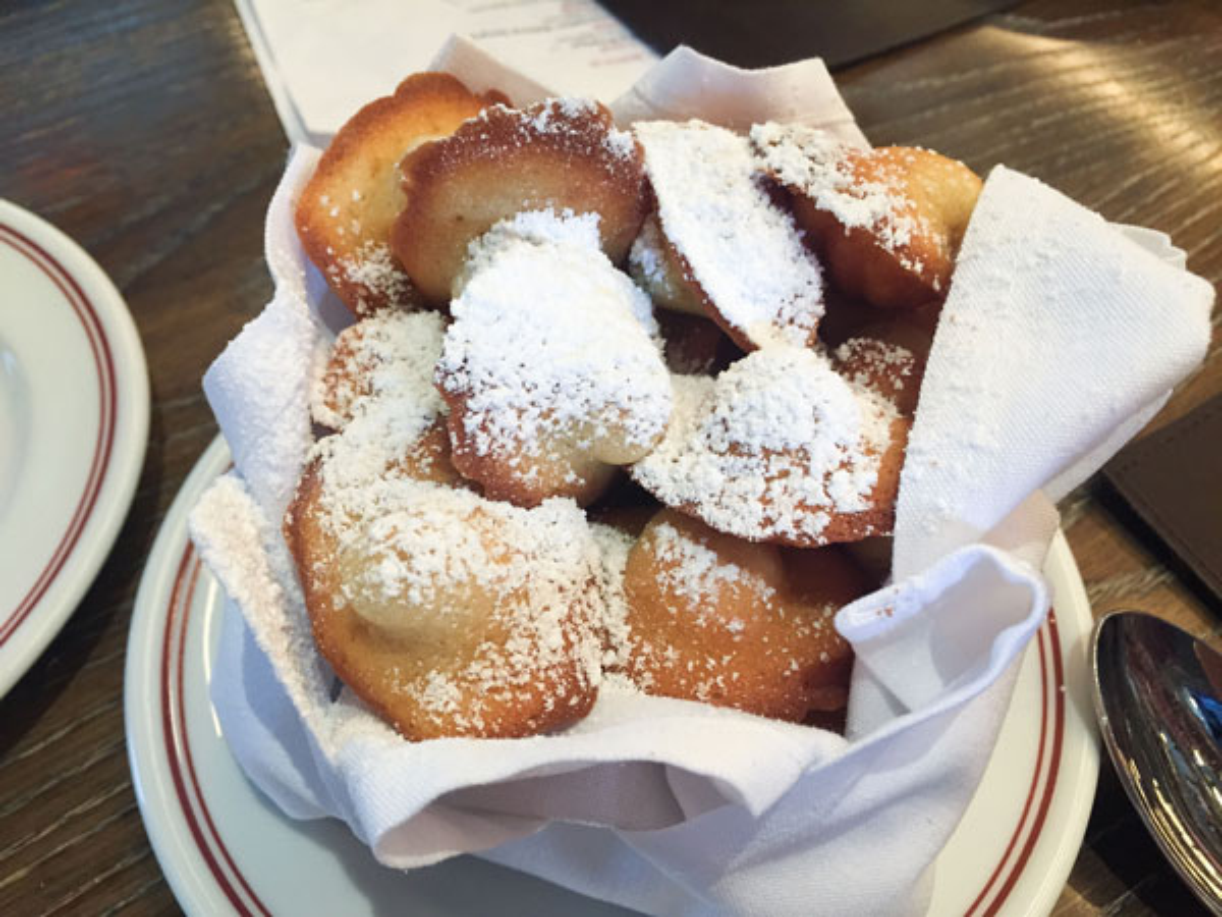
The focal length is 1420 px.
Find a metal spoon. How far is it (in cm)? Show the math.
Pixel: (1165, 738)
Endpoints: (1133, 612), (1210, 909)
Span in the image = √((1210 − 1133)² + (909 − 612)²) = 307 px
True span ≈ 6.7 cm
Depth = focal length × true span ÷ span in the image = 1420 × 6.7 ÷ 307 = 31.0 cm
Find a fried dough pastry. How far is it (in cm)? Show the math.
Pixel: (449, 602)
Endpoints: (290, 516), (595, 683)
Span in the image = √((595 − 290)² + (683 − 516)²) = 348 px
True span ≈ 5.9 cm
Depth = focal length × true span ÷ span in the image = 1420 × 5.9 ÷ 348 = 24.1 cm
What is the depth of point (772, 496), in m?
0.240
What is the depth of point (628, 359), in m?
0.250
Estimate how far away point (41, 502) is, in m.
0.332
